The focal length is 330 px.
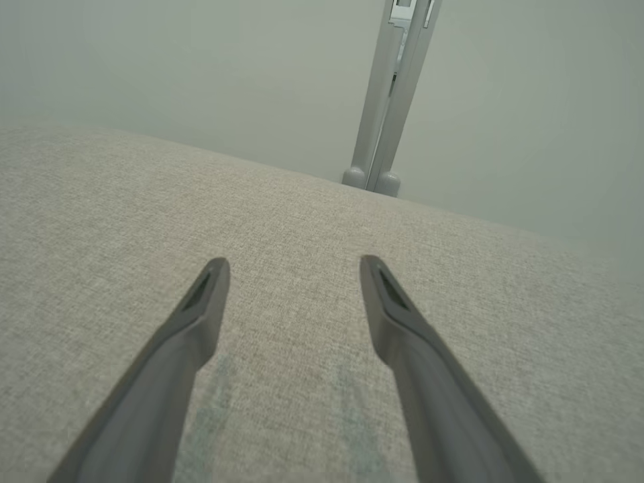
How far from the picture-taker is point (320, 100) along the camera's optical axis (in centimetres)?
53.4

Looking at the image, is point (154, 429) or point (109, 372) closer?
point (154, 429)

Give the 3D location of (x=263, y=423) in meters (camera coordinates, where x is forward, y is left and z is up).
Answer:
(0.112, 0.020, -0.063)

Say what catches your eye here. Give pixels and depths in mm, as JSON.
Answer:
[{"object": "grey upright post", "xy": [382, 100], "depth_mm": 521}]

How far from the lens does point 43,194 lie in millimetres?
191

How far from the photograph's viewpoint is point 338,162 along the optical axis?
1.932 feet

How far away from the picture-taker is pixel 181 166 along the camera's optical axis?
0.831 ft

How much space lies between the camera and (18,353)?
0.111m

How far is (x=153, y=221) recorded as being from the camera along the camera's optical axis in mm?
187

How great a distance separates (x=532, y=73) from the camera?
461 millimetres

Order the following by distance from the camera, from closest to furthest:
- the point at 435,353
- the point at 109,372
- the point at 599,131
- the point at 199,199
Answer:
the point at 435,353
the point at 109,372
the point at 199,199
the point at 599,131

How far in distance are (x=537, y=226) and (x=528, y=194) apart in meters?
0.062

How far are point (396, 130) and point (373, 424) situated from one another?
0.498 metres

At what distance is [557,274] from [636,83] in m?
0.403

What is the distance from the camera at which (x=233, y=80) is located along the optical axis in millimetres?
537

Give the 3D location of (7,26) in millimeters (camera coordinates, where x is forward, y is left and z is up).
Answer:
(532, 591, 410)

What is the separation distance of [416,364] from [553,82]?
0.533 metres

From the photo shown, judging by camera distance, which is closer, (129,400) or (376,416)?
(129,400)
